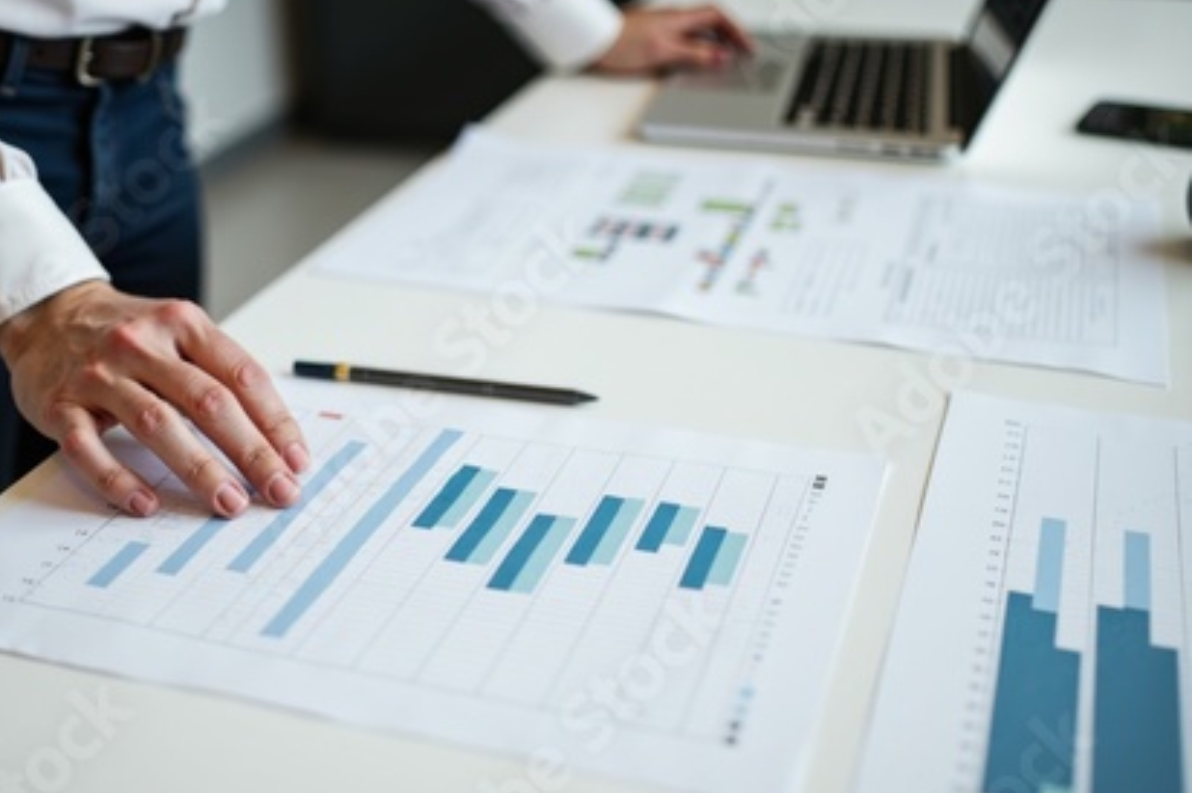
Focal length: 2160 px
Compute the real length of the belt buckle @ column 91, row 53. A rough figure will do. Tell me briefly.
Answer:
I'd put the belt buckle @ column 91, row 53 at 5 centimetres.
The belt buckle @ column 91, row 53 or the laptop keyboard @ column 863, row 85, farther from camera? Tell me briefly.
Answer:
I think the laptop keyboard.
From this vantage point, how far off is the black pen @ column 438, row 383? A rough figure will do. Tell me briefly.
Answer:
I'd say 93 centimetres.
